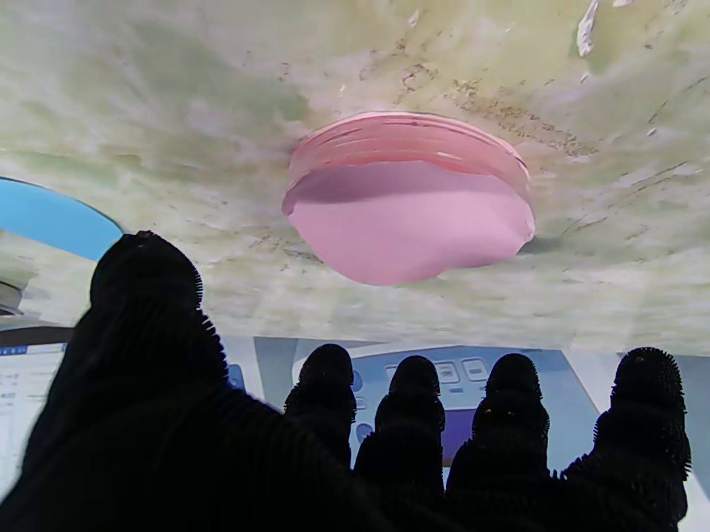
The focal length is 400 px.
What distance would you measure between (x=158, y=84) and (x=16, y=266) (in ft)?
0.90

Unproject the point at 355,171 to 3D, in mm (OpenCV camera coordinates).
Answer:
(1, -29, 122)

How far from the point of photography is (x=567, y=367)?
1.606 ft

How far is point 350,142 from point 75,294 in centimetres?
36.3

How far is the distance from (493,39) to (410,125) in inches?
1.30

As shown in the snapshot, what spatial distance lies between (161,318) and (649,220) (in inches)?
6.85

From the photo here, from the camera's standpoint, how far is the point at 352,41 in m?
0.10

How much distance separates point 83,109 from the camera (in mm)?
135

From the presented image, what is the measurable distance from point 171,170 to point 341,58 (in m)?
0.09

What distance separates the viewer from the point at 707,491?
1.322 feet

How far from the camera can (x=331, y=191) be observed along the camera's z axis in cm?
13.2

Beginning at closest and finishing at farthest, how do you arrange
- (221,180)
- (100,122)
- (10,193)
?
(100,122) → (221,180) → (10,193)

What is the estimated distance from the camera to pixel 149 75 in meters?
0.12

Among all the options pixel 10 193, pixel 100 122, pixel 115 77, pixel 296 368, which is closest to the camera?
pixel 115 77

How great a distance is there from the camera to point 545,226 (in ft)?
0.55

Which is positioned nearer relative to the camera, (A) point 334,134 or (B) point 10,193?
(A) point 334,134

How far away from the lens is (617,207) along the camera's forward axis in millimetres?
146

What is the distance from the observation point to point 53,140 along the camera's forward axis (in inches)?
6.06

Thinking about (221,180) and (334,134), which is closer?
(334,134)

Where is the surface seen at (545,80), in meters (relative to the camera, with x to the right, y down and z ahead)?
(0.049, -0.047, 0.098)

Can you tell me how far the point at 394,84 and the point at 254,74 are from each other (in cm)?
3.8

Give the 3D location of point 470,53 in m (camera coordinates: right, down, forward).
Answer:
(0.028, -0.051, 0.095)

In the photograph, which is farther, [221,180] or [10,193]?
[10,193]
